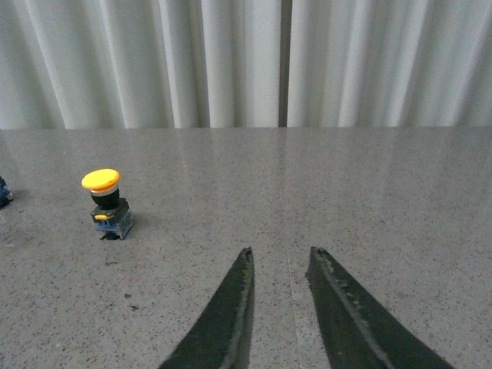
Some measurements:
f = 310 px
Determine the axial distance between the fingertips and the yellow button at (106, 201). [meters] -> 0.202
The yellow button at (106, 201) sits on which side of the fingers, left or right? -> left
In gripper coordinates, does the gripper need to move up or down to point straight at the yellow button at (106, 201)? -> down
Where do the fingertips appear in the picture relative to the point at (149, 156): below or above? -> below
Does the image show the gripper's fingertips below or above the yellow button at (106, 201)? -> below
